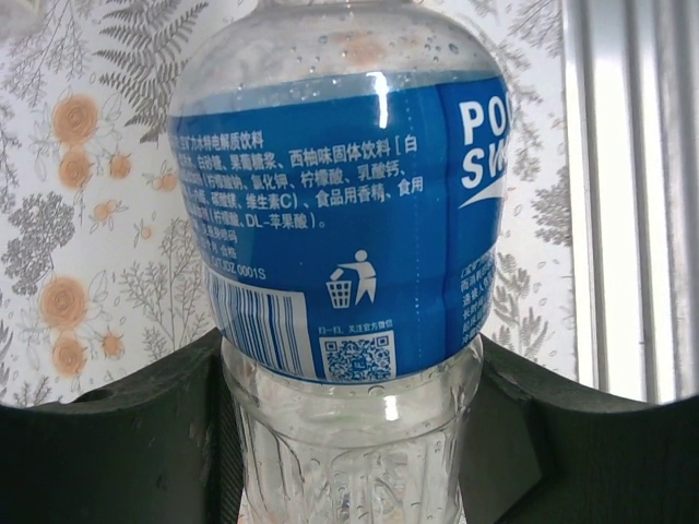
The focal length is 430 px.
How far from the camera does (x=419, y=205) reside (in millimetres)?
60

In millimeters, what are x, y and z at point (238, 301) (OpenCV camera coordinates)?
(-17, 6, 70)

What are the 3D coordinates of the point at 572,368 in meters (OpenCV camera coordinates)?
(0.151, 0.070, 0.282)

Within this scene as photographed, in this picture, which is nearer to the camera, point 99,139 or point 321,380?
point 321,380

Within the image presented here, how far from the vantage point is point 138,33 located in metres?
0.337

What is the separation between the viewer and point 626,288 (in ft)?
0.919

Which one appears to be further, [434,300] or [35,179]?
[35,179]

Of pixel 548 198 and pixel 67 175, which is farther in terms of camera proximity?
pixel 67 175

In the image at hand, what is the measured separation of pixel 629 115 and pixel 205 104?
31.8cm

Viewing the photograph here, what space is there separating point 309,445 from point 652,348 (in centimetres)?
28.5

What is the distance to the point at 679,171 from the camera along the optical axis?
0.279 metres

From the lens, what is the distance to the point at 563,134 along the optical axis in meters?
0.290

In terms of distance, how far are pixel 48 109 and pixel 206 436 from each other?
1.206ft

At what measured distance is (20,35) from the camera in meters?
0.352

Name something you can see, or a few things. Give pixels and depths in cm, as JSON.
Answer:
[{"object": "blue label", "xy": [339, 218], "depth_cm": 5.9}]

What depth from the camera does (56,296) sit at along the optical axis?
1.100 ft

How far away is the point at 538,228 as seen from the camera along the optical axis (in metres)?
0.289

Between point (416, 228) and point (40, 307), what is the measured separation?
37.6 centimetres
